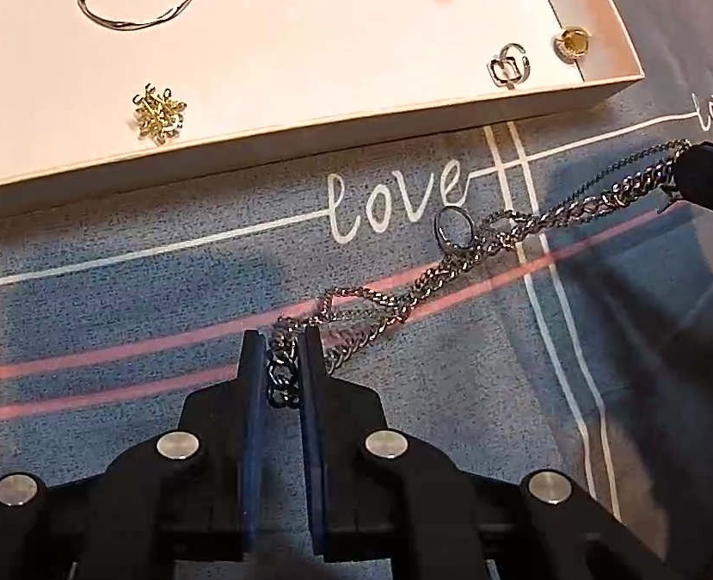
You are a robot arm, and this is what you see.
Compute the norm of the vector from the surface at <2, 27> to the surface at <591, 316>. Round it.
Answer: Estimated: 0.27 m.
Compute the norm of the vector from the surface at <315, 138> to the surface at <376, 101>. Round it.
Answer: Estimated: 0.04 m.
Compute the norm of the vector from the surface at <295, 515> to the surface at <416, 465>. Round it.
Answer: Estimated: 0.11 m.
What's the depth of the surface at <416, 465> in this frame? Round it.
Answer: 0.08 m from the camera.
